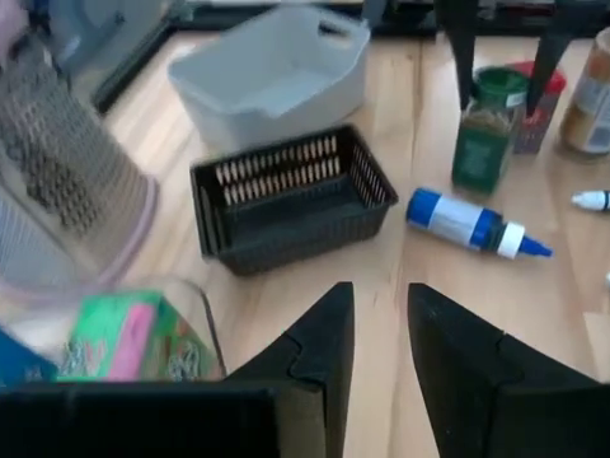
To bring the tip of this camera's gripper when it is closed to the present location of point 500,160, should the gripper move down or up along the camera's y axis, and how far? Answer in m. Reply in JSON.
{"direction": "up", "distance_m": 0.078}

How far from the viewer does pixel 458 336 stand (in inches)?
2.79

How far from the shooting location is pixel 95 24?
2746mm

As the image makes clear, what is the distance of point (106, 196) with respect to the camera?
371 millimetres

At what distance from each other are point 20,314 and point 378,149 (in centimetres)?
36.2

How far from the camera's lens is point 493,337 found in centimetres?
6.9

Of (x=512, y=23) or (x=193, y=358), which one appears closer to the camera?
(x=193, y=358)

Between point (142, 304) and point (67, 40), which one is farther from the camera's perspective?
point (67, 40)

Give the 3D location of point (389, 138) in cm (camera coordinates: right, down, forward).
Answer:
(9.5, -10.1, 45.2)

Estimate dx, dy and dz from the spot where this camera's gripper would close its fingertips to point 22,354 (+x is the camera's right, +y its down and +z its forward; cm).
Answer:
(-16.8, 4.6, 12.1)

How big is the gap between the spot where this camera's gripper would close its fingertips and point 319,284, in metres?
0.24

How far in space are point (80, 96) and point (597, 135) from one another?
0.46 meters

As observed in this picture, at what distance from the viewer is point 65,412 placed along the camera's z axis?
37 mm

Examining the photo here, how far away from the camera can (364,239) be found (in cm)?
35.8

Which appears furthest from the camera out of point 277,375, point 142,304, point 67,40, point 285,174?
point 67,40

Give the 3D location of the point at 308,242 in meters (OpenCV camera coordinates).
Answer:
(0.003, 0.011, 0.333)

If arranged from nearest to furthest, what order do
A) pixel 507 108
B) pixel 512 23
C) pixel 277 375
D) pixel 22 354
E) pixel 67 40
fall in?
pixel 277 375 → pixel 22 354 → pixel 507 108 → pixel 512 23 → pixel 67 40

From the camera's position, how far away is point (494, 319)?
0.30 m

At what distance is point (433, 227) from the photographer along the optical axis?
341 mm

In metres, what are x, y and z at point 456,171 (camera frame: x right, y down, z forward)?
(0.141, -0.054, 0.371)

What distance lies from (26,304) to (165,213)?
0.14 metres

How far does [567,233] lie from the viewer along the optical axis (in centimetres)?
34.1

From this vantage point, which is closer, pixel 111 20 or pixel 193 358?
pixel 193 358

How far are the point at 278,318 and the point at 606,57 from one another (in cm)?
34.6

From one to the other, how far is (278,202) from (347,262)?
99 mm

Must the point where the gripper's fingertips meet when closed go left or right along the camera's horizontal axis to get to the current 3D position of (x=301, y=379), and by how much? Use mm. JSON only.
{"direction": "left", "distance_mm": 21}

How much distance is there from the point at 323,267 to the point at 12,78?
0.842 feet
